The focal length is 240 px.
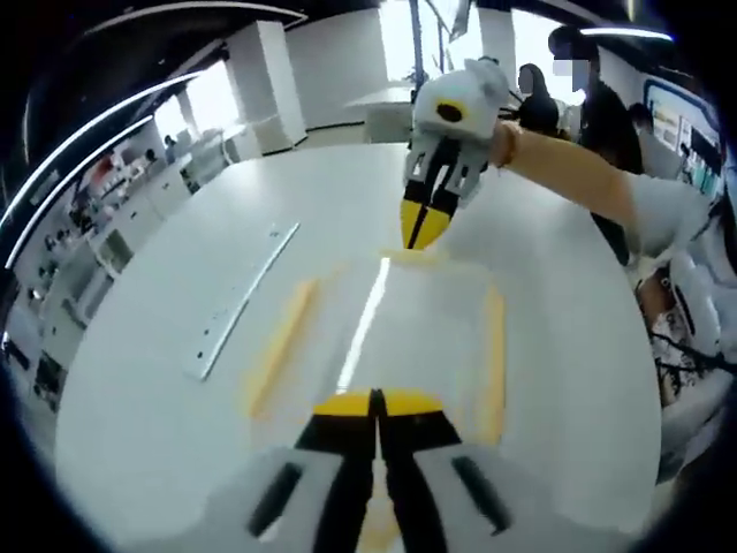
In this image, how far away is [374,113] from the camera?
1.794 metres

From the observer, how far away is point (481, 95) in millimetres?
139

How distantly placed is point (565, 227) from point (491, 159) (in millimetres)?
219

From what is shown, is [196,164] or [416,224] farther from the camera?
[196,164]

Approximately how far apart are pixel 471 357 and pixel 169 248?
66.5 centimetres

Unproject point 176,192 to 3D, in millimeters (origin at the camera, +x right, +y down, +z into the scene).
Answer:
(-1782, -755, 1554)

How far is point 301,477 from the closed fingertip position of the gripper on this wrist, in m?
0.081

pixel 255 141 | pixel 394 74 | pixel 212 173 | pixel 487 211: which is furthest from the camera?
pixel 394 74

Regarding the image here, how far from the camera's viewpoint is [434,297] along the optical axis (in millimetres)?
263

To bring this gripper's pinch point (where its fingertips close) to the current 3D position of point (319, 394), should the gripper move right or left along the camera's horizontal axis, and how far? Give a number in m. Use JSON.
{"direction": "left", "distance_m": 0.048}

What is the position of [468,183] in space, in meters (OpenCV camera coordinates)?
(0.086, -0.085, 0.201)

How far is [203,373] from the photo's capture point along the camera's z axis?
0.723ft

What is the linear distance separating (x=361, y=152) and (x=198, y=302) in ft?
1.836

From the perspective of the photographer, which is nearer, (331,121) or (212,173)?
(212,173)

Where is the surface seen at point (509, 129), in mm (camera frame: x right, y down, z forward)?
(163, -177, 220)

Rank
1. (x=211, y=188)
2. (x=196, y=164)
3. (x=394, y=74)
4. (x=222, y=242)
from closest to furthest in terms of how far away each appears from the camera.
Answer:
(x=222, y=242), (x=211, y=188), (x=196, y=164), (x=394, y=74)

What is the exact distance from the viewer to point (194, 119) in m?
3.110

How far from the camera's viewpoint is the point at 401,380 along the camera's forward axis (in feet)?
0.668

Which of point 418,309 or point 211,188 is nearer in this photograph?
point 418,309

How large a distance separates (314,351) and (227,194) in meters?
0.608

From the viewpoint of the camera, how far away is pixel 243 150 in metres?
2.304

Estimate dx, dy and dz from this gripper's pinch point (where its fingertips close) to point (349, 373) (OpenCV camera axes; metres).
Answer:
(-0.021, 0.040, 0.090)

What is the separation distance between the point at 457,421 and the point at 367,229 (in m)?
0.283

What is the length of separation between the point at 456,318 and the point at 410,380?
8.2 centimetres

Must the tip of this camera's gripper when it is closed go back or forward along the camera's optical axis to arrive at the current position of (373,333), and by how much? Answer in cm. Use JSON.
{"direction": "forward", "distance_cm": 11.8}

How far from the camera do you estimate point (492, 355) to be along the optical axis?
0.676 ft

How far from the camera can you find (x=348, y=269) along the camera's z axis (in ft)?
1.017
